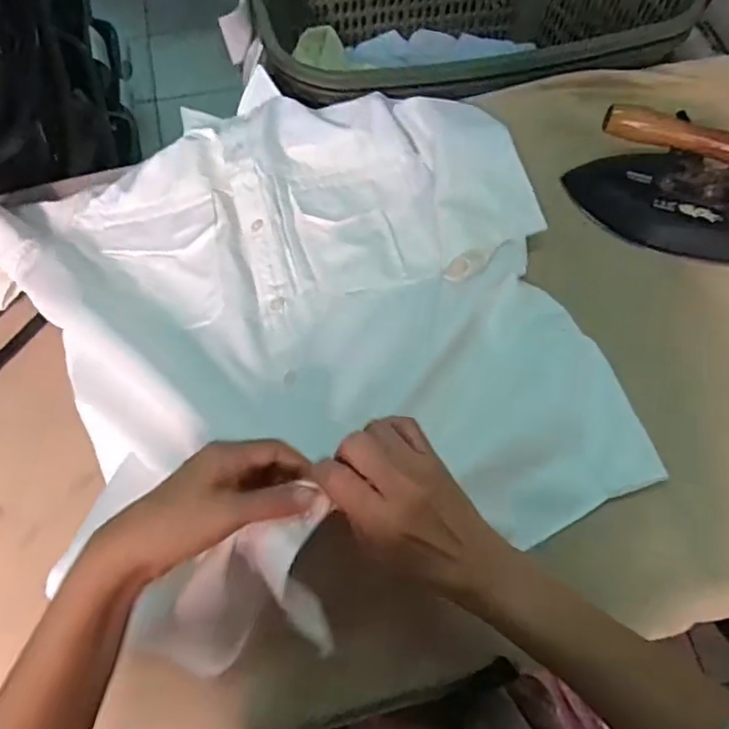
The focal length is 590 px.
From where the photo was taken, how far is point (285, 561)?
0.337 metres

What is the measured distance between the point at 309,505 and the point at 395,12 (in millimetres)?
974

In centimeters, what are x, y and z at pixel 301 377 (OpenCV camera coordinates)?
(-5.2, 1.0, 48.3)

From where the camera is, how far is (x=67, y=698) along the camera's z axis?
0.298 m

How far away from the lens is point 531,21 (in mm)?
1052

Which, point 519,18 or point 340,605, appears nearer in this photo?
point 340,605

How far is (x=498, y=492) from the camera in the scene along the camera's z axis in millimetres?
508

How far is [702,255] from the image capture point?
651 millimetres

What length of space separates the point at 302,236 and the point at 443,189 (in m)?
0.153

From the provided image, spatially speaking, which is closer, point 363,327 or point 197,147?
point 363,327

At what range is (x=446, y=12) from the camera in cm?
103.6

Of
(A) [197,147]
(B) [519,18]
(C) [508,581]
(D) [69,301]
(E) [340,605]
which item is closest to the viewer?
(C) [508,581]

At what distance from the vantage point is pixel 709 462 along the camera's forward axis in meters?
0.517

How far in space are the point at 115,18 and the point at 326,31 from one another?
3.824ft

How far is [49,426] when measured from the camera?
53.9 cm

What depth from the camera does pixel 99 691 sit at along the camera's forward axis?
31.6 cm

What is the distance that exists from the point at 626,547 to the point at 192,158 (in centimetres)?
54.7

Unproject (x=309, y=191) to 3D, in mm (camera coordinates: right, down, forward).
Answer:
(-57, -178, 592)

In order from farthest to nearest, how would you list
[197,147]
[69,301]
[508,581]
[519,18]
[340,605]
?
1. [519,18]
2. [197,147]
3. [69,301]
4. [340,605]
5. [508,581]

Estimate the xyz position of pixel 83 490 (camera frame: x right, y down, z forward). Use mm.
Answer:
(-254, 113, 527)

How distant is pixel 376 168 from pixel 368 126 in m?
0.050

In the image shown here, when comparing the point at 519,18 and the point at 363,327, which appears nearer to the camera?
the point at 363,327

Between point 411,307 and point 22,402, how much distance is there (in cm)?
37.7
